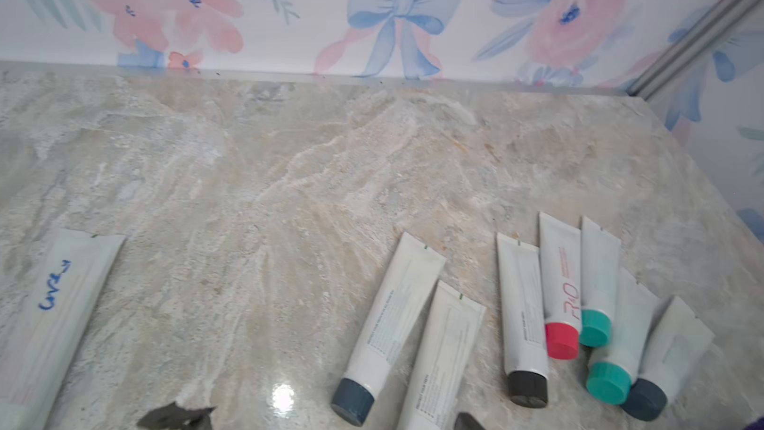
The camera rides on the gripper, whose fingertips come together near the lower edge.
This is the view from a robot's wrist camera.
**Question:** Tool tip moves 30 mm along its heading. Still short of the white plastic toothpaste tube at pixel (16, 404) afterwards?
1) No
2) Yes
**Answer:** 2

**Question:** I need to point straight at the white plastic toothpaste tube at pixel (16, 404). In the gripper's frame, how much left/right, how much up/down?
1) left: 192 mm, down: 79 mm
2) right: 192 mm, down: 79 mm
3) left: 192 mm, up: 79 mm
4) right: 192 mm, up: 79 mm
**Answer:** 1

